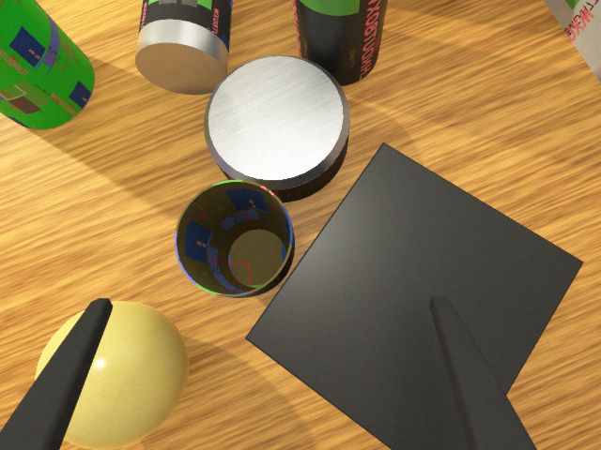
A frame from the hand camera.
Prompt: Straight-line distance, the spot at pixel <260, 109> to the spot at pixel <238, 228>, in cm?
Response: 7.0

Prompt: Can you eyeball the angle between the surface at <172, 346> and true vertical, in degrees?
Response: 14

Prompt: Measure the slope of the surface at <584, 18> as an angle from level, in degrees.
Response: 90

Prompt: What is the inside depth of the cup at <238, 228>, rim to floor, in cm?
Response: 6.4

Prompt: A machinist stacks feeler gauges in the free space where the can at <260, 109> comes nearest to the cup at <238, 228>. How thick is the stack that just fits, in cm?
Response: 1.1

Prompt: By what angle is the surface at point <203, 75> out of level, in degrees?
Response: 90

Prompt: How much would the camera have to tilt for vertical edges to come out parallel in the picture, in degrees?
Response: 76

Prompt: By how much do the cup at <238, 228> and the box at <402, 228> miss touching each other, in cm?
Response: 0.6

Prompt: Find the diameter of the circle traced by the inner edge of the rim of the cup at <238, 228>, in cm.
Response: 5.2

